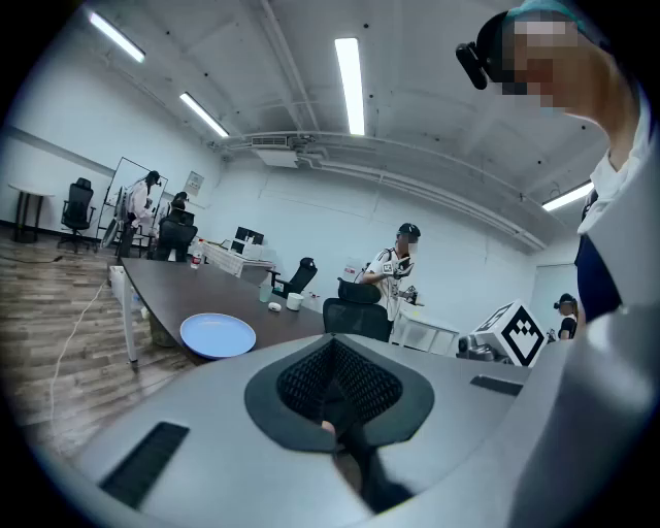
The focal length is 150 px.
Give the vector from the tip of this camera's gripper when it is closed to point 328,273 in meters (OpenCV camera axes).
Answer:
(-0.070, 0.212, 2.910)

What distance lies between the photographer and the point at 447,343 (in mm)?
2481

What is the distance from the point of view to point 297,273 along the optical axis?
249.5 cm

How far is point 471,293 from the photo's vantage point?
2509 millimetres

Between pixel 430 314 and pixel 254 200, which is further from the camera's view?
pixel 254 200

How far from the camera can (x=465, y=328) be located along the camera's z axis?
241.5 centimetres

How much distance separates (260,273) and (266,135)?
2.816 meters

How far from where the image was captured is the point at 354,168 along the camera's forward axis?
2566 millimetres

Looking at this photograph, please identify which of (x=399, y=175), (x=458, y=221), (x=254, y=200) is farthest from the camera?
(x=254, y=200)

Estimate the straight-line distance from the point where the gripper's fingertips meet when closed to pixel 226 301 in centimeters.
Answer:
85.5

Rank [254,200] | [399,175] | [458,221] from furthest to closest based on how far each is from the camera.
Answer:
[254,200] > [458,221] > [399,175]

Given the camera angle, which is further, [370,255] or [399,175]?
[370,255]

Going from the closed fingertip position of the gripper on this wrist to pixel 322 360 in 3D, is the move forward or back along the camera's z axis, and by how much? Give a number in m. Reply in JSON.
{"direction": "back", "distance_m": 0.023}

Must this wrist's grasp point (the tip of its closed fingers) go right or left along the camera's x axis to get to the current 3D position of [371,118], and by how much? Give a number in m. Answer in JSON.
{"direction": "right", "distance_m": 0.629}

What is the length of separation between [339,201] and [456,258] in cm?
268.9

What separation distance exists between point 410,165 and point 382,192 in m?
0.806

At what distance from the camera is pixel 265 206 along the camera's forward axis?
350.2cm

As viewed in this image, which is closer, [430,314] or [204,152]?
[430,314]

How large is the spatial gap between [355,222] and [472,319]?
3.169 metres

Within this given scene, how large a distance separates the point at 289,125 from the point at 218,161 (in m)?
2.713

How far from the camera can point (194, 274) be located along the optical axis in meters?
0.861

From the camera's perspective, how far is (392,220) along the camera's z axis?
2.973 m

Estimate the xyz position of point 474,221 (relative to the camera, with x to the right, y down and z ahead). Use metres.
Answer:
(3.128, -0.852, 2.655)

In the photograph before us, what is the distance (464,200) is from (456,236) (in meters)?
0.909

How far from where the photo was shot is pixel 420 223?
9.421 feet

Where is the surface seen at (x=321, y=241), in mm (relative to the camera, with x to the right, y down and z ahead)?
(-211, -373, 3147)

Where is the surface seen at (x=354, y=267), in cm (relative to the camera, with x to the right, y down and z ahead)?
(41.5, 13.7, 284.8)
